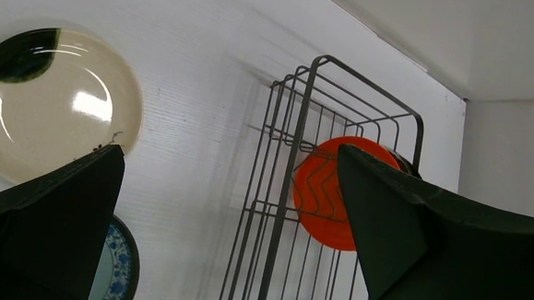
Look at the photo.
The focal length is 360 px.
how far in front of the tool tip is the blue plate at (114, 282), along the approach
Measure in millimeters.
Roughly 13mm.

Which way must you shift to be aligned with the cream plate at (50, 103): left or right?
Left.

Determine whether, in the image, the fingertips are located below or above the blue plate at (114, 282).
Above.

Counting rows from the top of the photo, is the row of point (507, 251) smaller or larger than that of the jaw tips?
Larger.

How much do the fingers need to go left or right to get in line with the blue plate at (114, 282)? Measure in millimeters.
123mm left.

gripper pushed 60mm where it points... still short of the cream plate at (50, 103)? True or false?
True.

